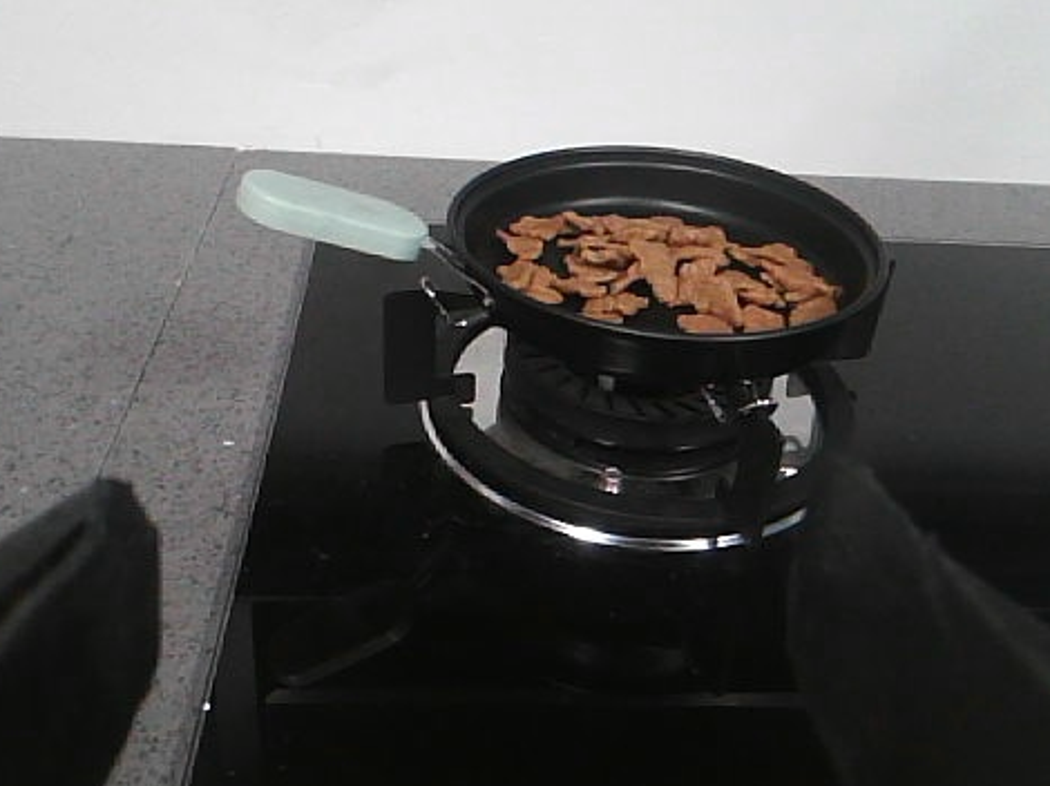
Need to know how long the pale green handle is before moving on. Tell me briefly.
My estimate is 63 mm.
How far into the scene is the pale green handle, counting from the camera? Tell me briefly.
Approximately 353 mm.
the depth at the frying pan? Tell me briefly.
Roughly 470 mm from the viewpoint.
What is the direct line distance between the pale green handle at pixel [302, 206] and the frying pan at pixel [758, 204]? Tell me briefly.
Just about 210 mm.
